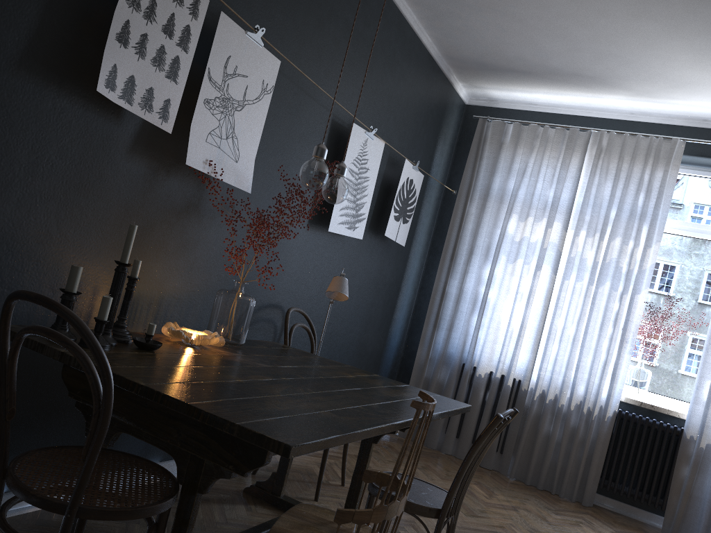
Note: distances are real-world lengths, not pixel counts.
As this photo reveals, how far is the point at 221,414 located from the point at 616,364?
3.72 metres

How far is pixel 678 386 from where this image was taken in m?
4.68

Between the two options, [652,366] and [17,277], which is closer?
[17,277]

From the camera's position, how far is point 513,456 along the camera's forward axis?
15.6ft

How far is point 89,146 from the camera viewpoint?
7.26 ft

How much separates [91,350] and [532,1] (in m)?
3.30

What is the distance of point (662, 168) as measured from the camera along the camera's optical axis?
4579mm

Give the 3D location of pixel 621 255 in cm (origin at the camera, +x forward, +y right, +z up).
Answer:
(457, 197, 16)

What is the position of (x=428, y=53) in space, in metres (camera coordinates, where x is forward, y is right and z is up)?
(4.57, 0.54, 1.65)

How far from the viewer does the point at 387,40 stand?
398 centimetres

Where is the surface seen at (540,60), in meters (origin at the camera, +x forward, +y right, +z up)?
(4.34, 1.30, 1.53)

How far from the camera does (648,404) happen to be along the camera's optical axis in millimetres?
4509

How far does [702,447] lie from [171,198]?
3.82 metres

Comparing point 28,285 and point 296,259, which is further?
point 296,259

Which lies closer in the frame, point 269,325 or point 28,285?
point 28,285

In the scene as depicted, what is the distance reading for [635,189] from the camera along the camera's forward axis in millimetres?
4623

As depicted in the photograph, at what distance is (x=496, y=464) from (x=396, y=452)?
0.85 metres

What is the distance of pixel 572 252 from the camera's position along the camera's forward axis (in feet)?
15.5

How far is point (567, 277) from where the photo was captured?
4.71m

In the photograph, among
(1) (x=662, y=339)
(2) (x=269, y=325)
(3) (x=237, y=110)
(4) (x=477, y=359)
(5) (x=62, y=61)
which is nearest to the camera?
(5) (x=62, y=61)

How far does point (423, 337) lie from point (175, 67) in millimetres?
3354

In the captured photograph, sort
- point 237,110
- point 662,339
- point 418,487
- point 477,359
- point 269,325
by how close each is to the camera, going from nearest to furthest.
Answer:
1. point 418,487
2. point 237,110
3. point 269,325
4. point 662,339
5. point 477,359

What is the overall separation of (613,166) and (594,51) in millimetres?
1038
